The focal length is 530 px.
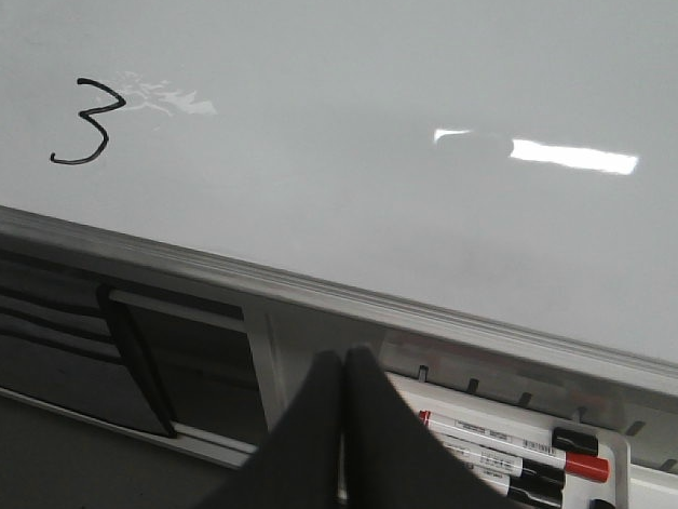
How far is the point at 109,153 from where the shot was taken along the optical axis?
0.344 m

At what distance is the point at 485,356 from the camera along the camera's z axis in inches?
12.27

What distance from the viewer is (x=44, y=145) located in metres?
0.355

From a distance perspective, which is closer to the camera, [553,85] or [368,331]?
[553,85]

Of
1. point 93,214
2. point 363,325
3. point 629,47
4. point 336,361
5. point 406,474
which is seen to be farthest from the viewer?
point 93,214

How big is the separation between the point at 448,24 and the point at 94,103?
224 millimetres

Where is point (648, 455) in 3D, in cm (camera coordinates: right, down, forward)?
(23.5, 15.3, 40.7)

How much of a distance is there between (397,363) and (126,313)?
25.8 cm

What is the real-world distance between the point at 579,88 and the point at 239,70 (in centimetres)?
18.7

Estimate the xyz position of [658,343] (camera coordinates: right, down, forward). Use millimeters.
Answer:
(171, 47, 284)

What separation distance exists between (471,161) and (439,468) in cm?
23.9

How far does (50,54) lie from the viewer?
341 mm

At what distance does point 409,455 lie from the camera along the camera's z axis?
74mm

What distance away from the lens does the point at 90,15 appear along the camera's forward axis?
1.077 feet

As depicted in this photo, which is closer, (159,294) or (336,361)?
(336,361)

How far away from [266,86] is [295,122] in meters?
0.027

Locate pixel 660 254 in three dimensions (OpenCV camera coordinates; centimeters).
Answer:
(16.6, 0.0, 27.4)

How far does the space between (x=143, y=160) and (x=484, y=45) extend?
216 mm

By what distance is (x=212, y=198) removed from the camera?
0.332 m

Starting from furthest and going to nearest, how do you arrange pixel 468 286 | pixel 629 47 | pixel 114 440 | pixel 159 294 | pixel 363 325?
pixel 114 440, pixel 159 294, pixel 363 325, pixel 468 286, pixel 629 47

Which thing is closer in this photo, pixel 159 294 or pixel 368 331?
pixel 368 331

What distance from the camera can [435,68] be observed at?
0.927 ft

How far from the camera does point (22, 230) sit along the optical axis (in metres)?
0.372
